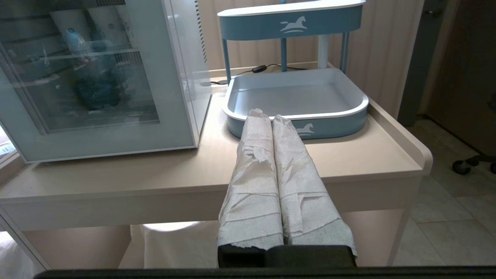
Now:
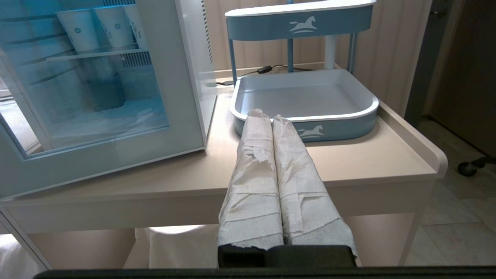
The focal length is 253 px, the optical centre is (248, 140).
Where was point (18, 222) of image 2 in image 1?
[12, 219]
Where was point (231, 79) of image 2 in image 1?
[225, 78]
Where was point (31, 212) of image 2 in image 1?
[26, 209]
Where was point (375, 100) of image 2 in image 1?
[365, 99]
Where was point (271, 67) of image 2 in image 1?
[265, 66]
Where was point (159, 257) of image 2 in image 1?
[154, 255]
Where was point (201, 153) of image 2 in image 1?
[193, 151]
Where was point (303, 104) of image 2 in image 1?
[296, 103]
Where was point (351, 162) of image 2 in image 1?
[340, 159]
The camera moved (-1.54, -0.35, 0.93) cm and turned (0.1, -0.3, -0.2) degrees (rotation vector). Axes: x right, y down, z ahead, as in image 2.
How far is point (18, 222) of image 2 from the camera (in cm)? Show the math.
Same point in image 1: (12, 219)
Lens distortion: small
Corrected for the turn = (12, 219) rotated by (-0.1, 0.3, 0.2) degrees = (14, 218)
Disparity in x = 14 - 18 = -4 px, too small to triangulate
Estimated depth ~ 52.0 cm
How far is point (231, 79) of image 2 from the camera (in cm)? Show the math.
Same point in image 1: (225, 78)
Lens distortion: small
Corrected for the turn = (225, 78) rotated by (-0.1, 0.3, 0.2) degrees = (227, 78)
Disparity in x = 227 - 231 = -4 px, too small to triangulate
Estimated depth ~ 95.5 cm
